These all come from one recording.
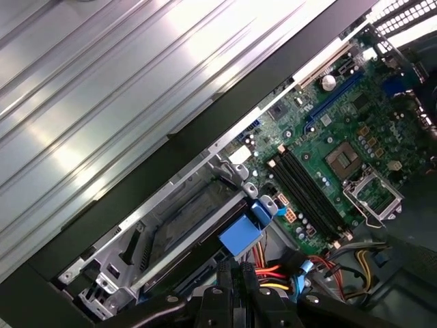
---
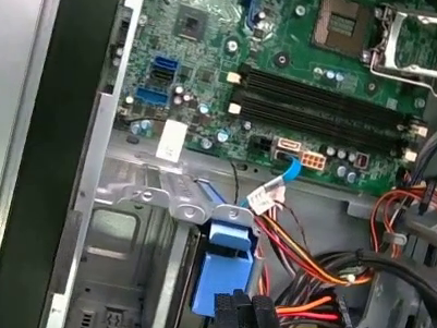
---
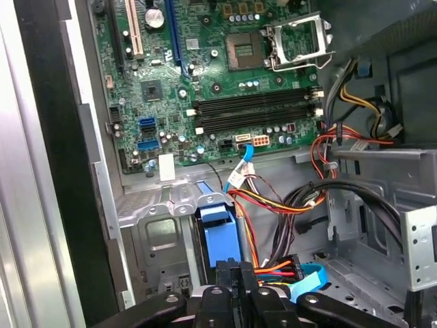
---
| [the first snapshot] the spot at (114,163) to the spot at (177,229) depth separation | 0.067 metres |
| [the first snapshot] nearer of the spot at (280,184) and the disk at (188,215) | the disk at (188,215) |
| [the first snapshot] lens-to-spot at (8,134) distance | 0.314 metres |
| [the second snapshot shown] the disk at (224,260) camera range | 0.183 metres |
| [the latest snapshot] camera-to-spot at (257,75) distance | 0.318 metres |
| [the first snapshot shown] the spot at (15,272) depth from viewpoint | 0.162 metres |
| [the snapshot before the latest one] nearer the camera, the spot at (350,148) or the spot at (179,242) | the spot at (179,242) |
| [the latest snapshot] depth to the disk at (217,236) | 0.175 metres |
